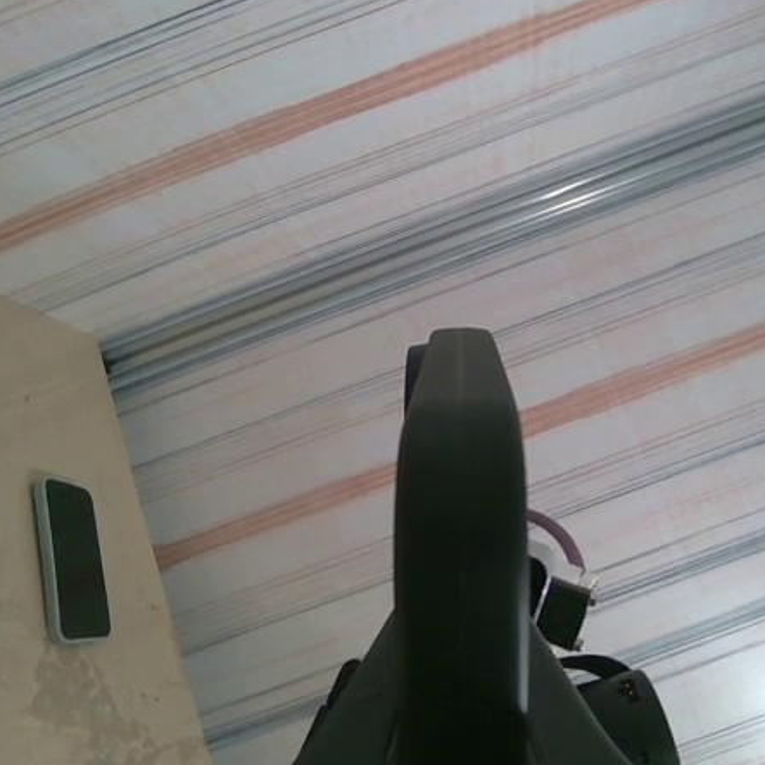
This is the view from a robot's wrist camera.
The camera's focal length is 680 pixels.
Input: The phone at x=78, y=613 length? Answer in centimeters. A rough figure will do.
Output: 15
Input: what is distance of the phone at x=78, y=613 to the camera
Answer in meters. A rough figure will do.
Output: 0.59
